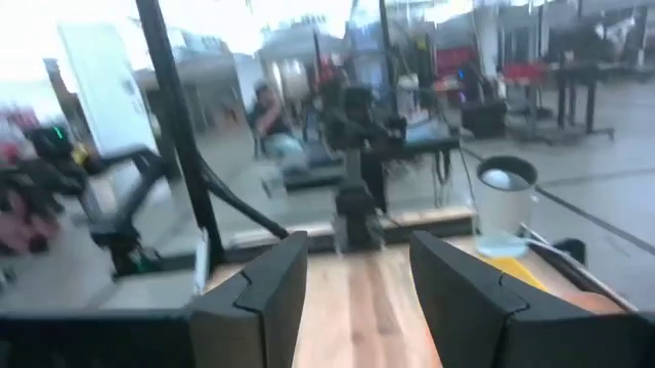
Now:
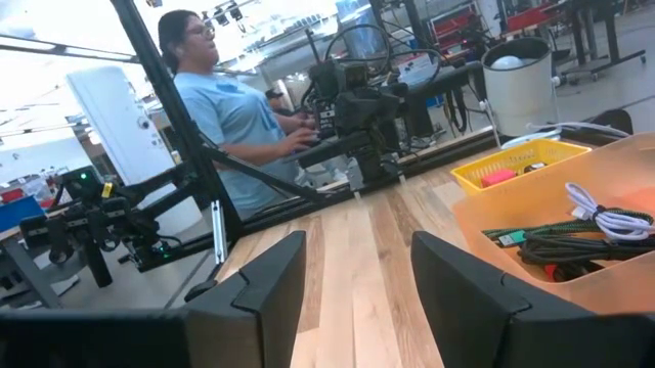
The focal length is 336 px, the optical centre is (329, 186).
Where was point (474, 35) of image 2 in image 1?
[471, 73]
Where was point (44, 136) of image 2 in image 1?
[16, 76]
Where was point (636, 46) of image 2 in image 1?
[608, 120]
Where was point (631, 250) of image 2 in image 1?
out of view
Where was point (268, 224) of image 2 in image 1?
[248, 258]
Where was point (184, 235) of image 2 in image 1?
[164, 248]
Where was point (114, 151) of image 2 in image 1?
[91, 108]
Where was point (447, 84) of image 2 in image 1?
[439, 146]
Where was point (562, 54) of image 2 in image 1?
[545, 112]
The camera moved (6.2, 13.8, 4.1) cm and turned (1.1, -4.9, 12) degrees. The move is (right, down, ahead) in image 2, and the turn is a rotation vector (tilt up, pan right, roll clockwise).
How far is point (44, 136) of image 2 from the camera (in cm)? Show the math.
In image 1: (16, 76)
Lens distortion: small
With the camera's turn undone = (16, 76) rotated by (-1.1, 4.9, -12) degrees = (53, 150)
Shift in y = 150 - 136 = 14 px
Pixels from centre = 150 - 186 = -36 px
Depth = (focal length · move down - pixels from centre · move ahead) / shift = (336 · 13.8 - (-36) · 4.1) / 14 = (4636.8 - (-147.6)) / 14 = 4784.4 / 14 = 341.7 cm
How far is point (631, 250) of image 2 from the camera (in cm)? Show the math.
In image 1: out of view, so can't triangulate
Depth ≈ 28.0 cm
